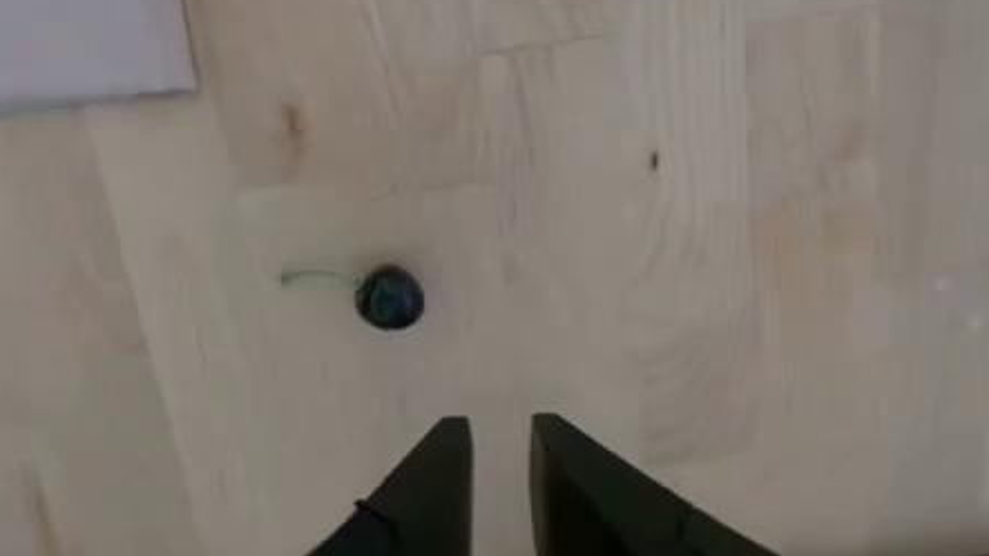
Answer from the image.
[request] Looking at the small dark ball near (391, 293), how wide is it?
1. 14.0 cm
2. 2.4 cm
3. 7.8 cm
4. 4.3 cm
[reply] 2. 2.4 cm
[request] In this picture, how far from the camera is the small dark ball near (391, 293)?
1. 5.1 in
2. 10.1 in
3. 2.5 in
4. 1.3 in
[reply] 2. 10.1 in
